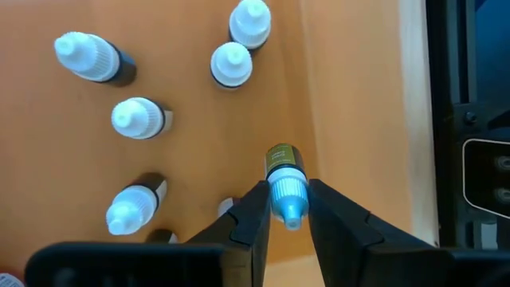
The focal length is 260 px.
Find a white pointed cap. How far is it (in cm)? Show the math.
Position in the image: (250, 16)
Endpoints: (229, 24), (270, 24)
Size in the image = 270 - 229 = 41 px
Actual size ≈ 1.7 cm
Depth = focal length · actual size / size in the image = 260 · 1.7 / 41 = 10.8 cm
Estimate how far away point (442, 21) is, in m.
0.155
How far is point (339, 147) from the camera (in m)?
0.158
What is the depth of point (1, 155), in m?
0.131
